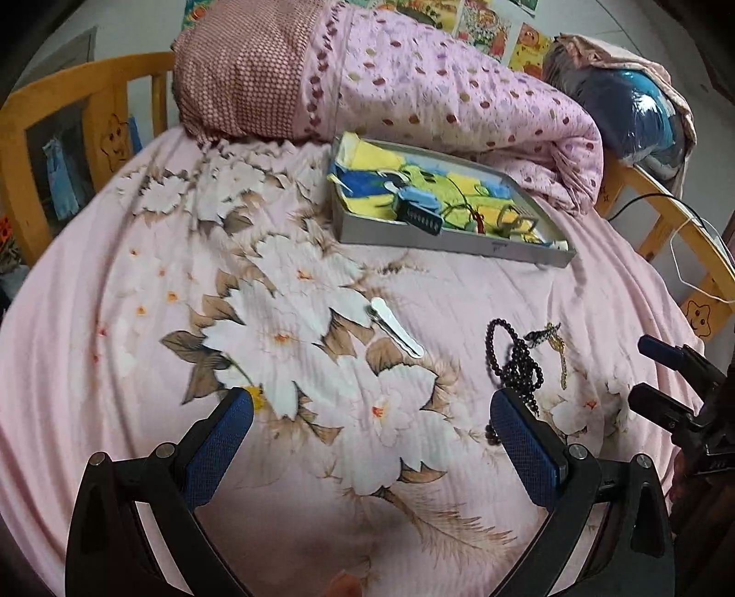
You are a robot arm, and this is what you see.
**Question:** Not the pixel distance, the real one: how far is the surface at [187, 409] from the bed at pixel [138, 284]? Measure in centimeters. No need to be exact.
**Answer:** 12 centimeters

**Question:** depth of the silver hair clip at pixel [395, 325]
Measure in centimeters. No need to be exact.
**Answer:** 21 centimeters

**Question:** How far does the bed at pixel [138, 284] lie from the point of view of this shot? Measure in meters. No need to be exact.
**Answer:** 0.17 meters

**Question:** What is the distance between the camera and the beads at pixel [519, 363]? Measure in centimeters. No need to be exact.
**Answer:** 21 centimeters

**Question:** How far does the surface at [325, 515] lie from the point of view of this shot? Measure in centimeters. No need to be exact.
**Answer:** 12 centimeters

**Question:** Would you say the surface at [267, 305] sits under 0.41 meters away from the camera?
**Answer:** yes

